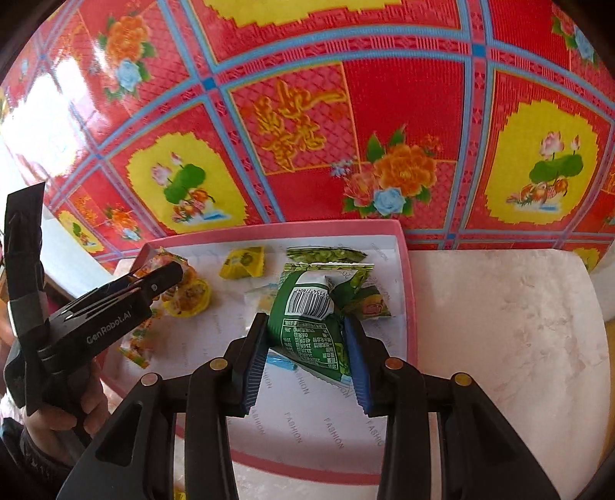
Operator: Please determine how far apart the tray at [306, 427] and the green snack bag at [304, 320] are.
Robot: They're about 3.3 inches apart.
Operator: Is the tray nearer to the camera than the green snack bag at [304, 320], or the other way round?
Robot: The nearer one is the green snack bag.
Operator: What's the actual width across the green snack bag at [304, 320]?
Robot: Maybe 1.4 inches.
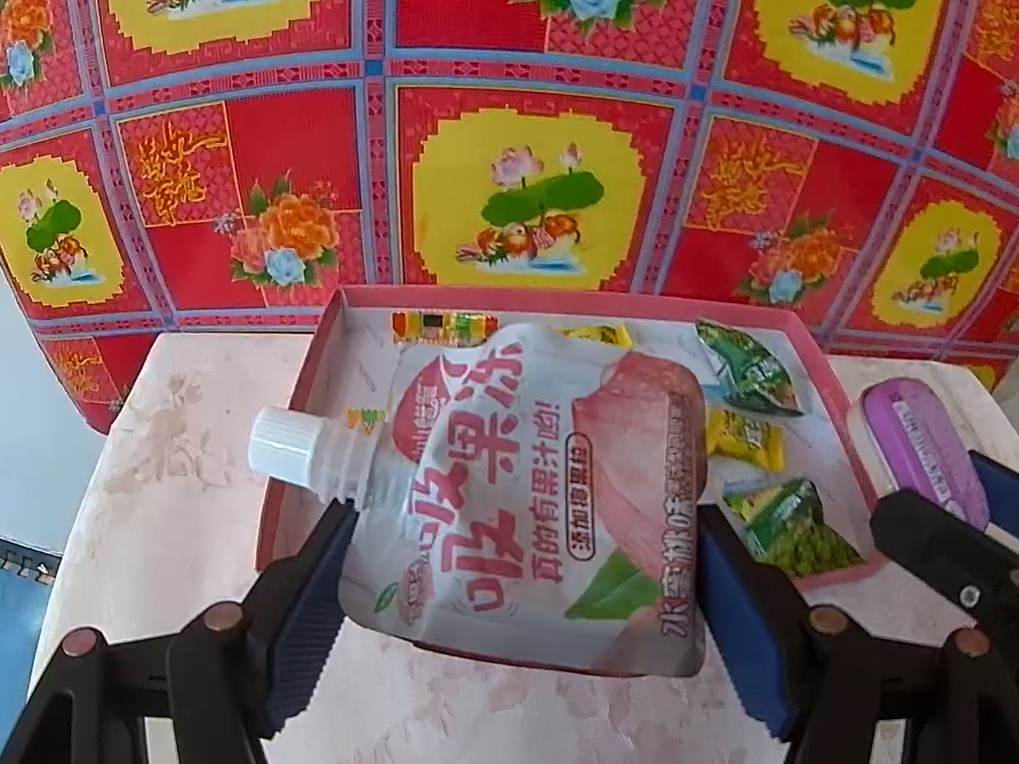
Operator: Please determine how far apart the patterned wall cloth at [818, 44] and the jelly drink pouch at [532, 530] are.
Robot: They're about 10.0 inches apart.
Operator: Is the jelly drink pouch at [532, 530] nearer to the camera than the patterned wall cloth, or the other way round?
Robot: The nearer one is the jelly drink pouch.
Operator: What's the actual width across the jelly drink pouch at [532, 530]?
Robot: Maybe 2.6 inches.
